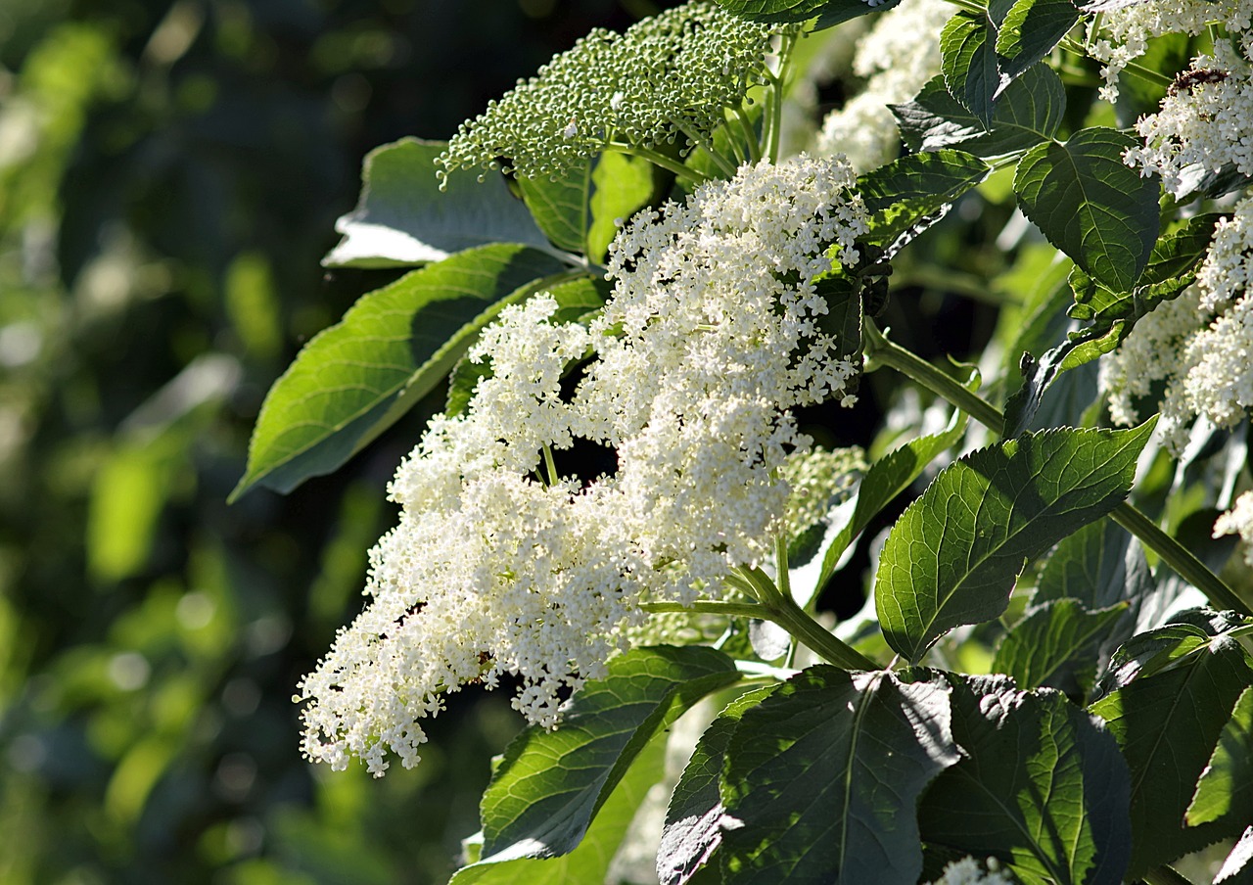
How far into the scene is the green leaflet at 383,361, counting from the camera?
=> 0.507 m.
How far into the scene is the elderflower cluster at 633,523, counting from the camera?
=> 0.372 m.
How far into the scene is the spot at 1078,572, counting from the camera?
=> 0.488 m.
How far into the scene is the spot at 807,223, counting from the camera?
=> 0.382 m.
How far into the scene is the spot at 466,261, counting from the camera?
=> 0.503 m.
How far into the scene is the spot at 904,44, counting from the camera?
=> 0.540 m.
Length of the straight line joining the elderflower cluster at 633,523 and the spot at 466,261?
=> 0.151 m.
